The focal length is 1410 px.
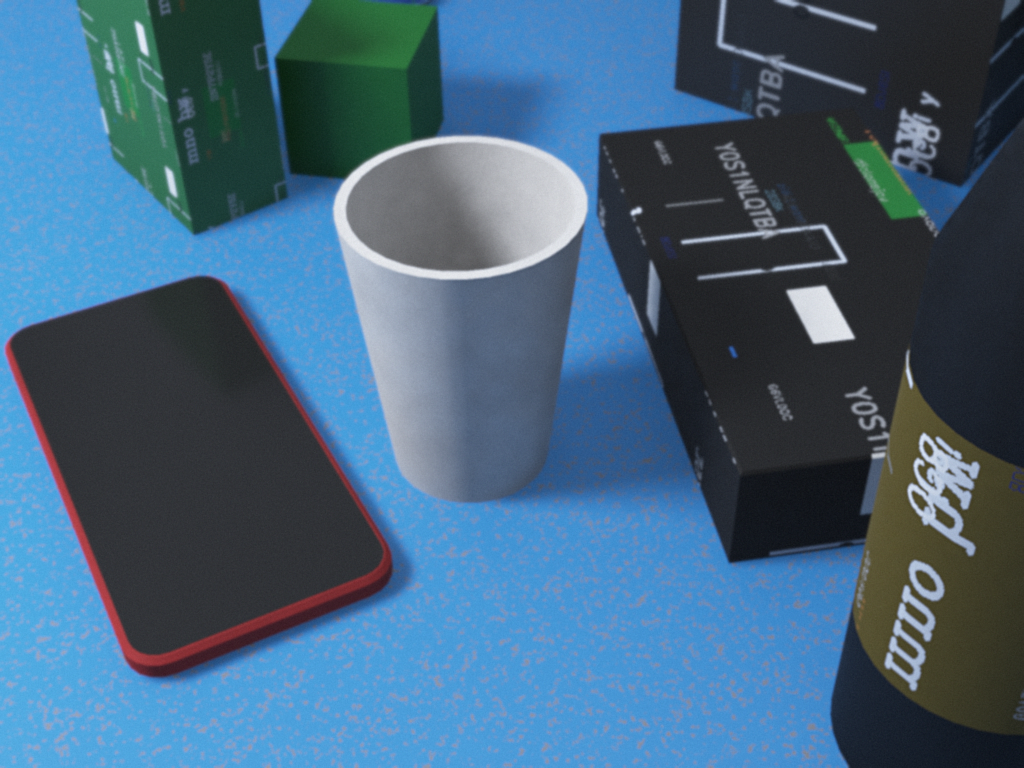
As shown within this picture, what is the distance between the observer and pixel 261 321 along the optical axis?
47.3 centimetres

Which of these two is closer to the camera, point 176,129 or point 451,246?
point 451,246

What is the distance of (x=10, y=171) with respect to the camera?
1.789 feet

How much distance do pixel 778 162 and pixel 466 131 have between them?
141mm

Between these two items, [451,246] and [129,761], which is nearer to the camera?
[129,761]

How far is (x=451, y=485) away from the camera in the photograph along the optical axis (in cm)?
40.3

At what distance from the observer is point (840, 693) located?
339mm

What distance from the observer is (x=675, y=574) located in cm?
38.7

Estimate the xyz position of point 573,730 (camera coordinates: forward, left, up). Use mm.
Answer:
(349, -15, -86)

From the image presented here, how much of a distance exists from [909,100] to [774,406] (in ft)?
0.62

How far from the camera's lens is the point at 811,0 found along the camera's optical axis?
522 mm

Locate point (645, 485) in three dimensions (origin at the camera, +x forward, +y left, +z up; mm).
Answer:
(413, -39, -30)

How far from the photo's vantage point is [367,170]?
0.38 meters

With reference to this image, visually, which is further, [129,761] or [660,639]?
[660,639]

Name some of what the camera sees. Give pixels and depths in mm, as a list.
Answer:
- cube (358, 83): 509 mm
- cup (468, 328): 355 mm

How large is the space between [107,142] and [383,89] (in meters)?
0.13

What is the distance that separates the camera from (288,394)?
43.3 centimetres

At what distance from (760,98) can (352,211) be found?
243mm
